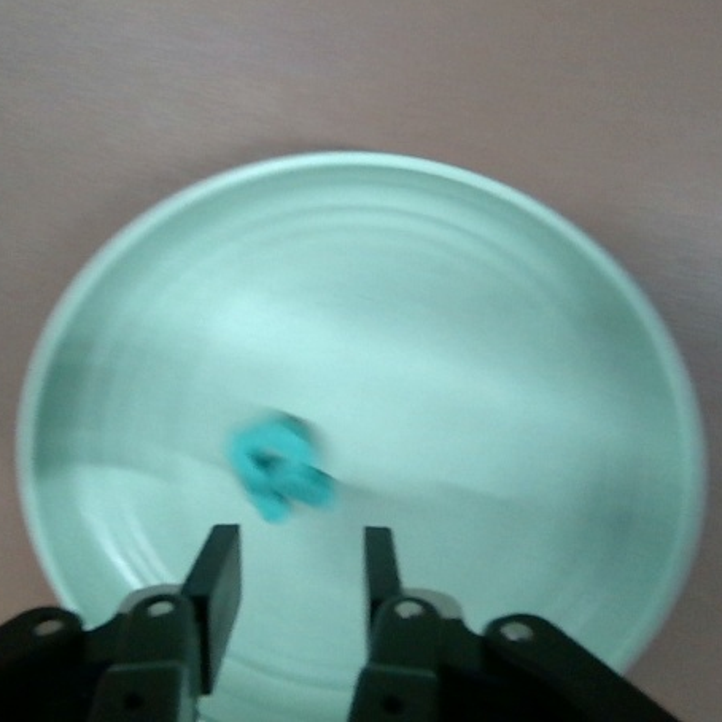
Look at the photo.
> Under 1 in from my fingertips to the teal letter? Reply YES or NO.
NO
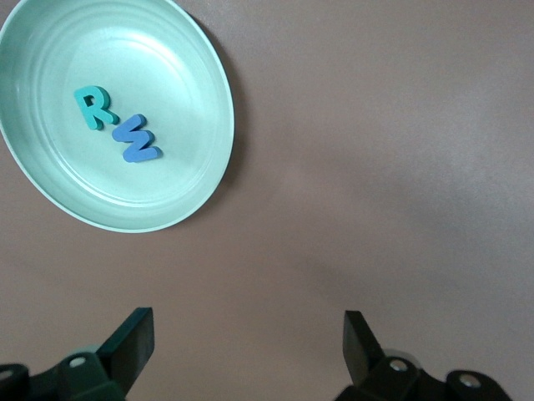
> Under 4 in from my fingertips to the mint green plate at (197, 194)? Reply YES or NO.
NO
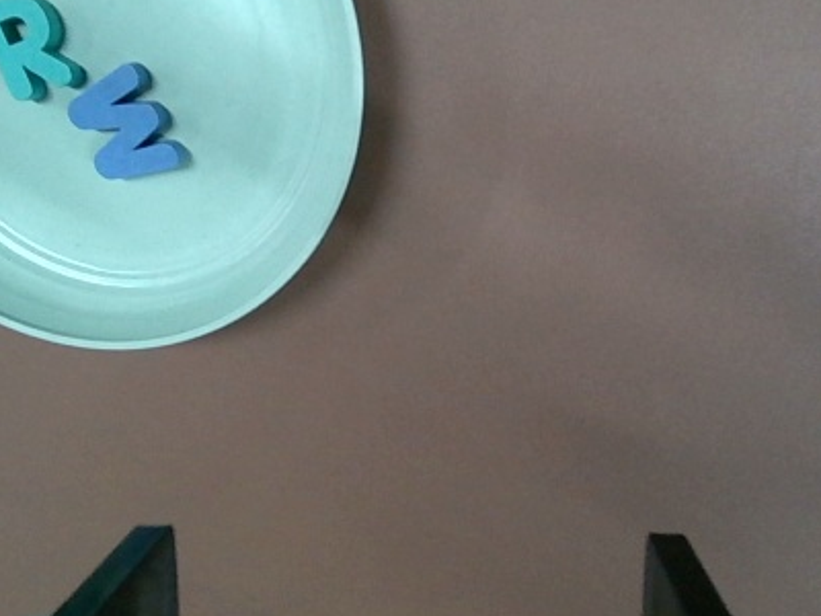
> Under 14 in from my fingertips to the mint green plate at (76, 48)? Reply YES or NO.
YES
